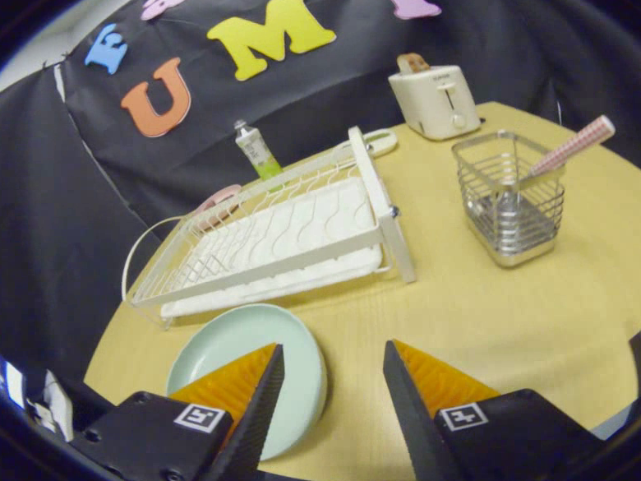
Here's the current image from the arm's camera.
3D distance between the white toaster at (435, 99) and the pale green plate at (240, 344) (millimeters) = 523
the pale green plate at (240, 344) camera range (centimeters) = 26.9
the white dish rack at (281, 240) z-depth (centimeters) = 40.0
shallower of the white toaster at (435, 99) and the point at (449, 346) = point at (449, 346)
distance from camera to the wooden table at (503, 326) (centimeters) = 15.6
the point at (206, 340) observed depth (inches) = 11.1
